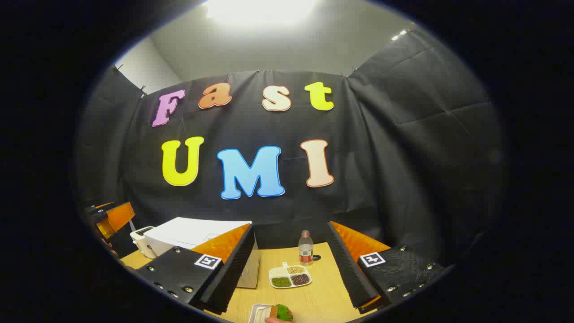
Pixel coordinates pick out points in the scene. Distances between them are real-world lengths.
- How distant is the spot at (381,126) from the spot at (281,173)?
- In the real scene, the spot at (281,173) and the spot at (381,126) are separated by 25.9 inches, point to point.
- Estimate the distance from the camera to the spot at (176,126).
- The spot at (176,126) has a depth from the camera of 27.7 inches.
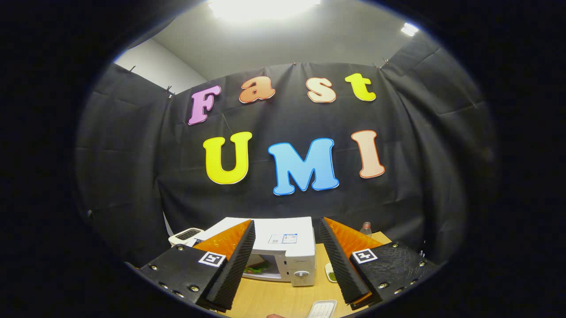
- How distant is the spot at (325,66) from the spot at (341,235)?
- In the real scene, the spot at (341,235) and the spot at (325,66) are separated by 44.9 inches, point to point.
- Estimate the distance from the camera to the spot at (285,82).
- The spot at (285,82) has a depth from the camera of 31.1 inches.
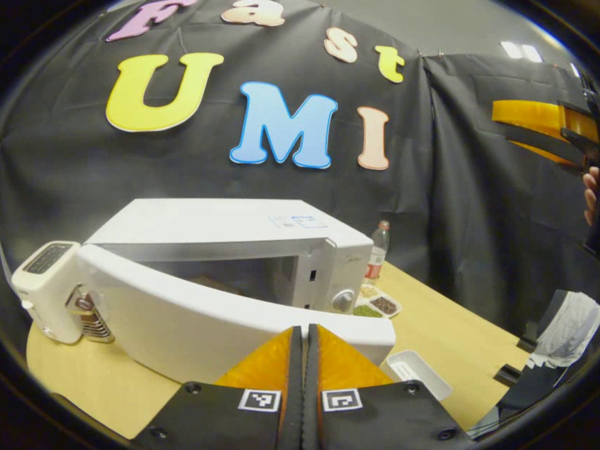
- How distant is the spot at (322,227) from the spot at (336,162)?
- In the real scene, the spot at (336,162) and the spot at (322,227) are separated by 20.2 inches, point to point.
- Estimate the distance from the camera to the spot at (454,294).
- The spot at (454,294) has a depth from the camera of 36.0 inches.
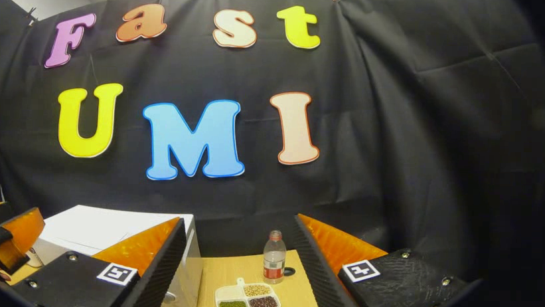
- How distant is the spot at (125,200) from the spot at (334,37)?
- In the real scene, the spot at (334,37) and the spot at (125,200) are separated by 47.4 inches, point to point.
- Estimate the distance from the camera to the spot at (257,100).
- The spot at (257,100) has a depth from the camera of 30.4 inches.
